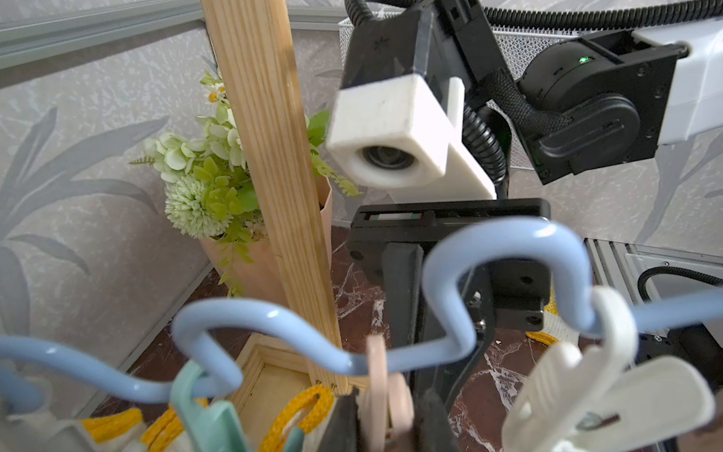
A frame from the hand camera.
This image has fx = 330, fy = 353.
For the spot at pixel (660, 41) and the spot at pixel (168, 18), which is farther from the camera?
the spot at pixel (168, 18)

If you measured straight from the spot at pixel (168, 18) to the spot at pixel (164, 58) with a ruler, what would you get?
59 mm

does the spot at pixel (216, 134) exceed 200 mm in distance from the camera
yes

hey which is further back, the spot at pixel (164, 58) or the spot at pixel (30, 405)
the spot at pixel (164, 58)

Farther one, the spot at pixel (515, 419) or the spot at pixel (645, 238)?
the spot at pixel (645, 238)

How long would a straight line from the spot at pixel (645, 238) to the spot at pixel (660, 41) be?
614 mm

